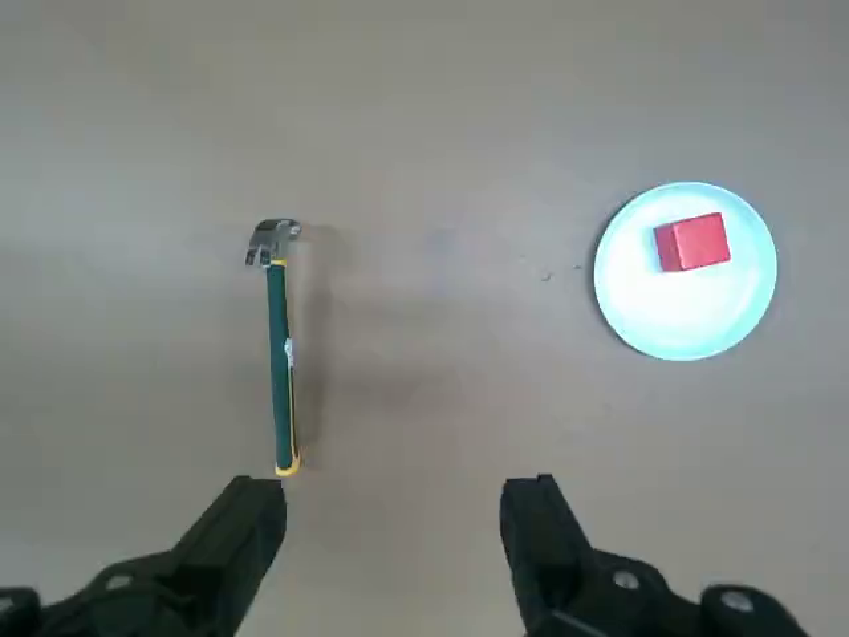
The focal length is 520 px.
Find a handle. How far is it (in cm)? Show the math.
Location: (279, 321)
Opposite edges: (276, 260), (289, 475)
Span in pixels = sqrt((289 - 276)^2 + (475 - 260)^2) = 215 px
True span ≈ 24.1 cm
Depth = focal length * true span / span in pixels = 520 * 24.1 / 215 = 58.3 cm
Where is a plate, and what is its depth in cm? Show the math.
Location: (691, 315)
Opposite edges: (594, 271), (776, 271)
Span in pixels = 776 - 594 = 182 px
True span ≈ 18.4 cm
Depth = focal length * true span / span in pixels = 520 * 18.4 / 182 = 52.6 cm
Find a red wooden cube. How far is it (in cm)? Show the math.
Location: (691, 244)
Opposite edges: (686, 219), (697, 266)
Span in pixels = sqrt((697 - 686)^2 + (266 - 219)^2) = 48 px
True span ≈ 4.7 cm
Depth = focal length * true span / span in pixels = 520 * 4.7 / 48 = 50.9 cm
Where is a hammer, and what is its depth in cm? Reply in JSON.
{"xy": [272, 238], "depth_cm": 51.4}
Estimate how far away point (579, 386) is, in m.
0.566
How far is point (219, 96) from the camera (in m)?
0.562
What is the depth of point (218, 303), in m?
0.583
